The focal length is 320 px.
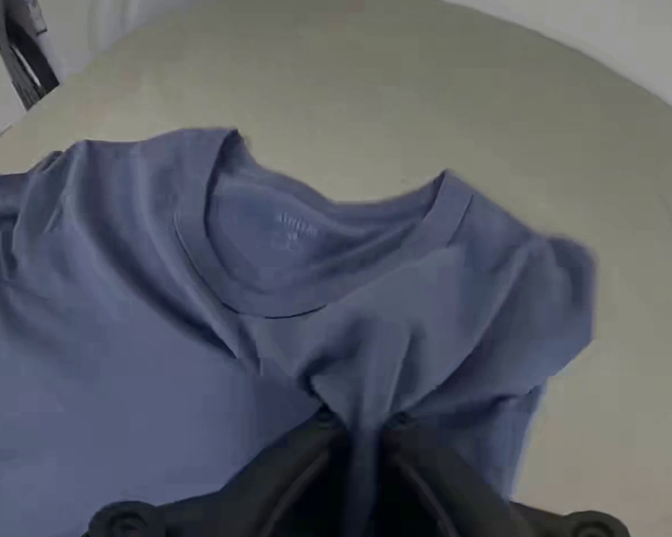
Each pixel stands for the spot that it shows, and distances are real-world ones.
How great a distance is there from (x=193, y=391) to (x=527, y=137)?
1.036ft

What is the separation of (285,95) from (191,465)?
0.911ft

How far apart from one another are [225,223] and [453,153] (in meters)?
0.17

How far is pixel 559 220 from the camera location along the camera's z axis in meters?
0.19

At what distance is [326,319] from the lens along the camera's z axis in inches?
5.89

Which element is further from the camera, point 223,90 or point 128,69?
point 128,69

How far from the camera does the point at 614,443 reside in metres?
0.12

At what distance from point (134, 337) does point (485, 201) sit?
218 millimetres

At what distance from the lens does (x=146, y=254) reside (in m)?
0.17

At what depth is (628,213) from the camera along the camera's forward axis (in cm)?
20.1

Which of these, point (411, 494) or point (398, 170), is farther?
point (398, 170)

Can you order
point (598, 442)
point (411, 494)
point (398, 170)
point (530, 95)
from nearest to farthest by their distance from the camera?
1. point (411, 494)
2. point (598, 442)
3. point (398, 170)
4. point (530, 95)

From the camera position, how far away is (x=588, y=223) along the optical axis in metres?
0.19

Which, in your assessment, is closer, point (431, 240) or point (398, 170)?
point (431, 240)

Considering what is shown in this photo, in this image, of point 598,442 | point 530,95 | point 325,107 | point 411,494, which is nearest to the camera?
point 411,494

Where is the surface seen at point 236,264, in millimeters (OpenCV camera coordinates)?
(-53, -2, 168)

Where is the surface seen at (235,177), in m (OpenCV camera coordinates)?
(-0.064, -0.056, 0.191)

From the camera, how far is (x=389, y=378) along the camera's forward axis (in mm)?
132

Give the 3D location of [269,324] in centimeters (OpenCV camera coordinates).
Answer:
(-3.2, 2.7, 15.2)

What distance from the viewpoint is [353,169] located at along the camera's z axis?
0.21 metres

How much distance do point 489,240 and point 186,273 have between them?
16.8 centimetres

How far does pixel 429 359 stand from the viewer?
138mm

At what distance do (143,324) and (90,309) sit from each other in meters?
0.04
